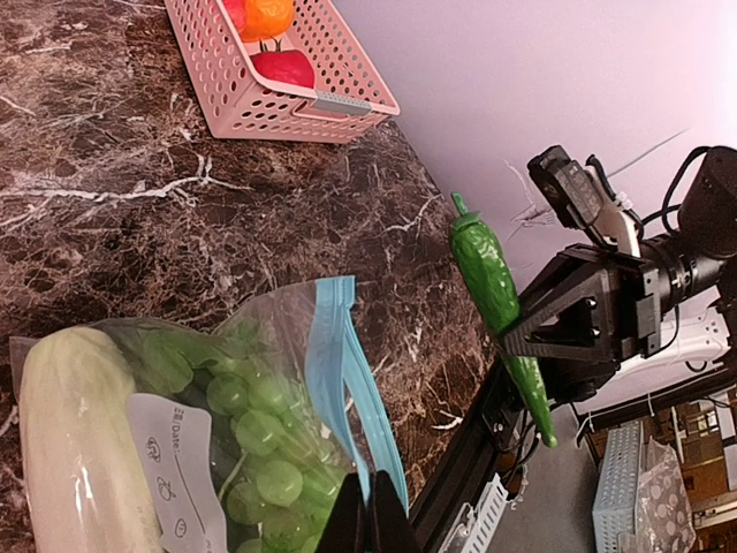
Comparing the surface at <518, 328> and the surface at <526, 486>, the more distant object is the surface at <526, 486>.
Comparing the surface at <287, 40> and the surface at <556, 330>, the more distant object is the surface at <287, 40>.
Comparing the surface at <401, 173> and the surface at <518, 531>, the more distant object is the surface at <401, 173>.
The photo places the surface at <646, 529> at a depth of 44.9 centimeters.
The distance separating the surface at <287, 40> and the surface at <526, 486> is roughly 68.6 centimeters.
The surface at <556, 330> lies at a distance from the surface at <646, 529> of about 56.1 centimeters.
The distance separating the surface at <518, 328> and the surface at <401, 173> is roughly 34.9 centimeters.
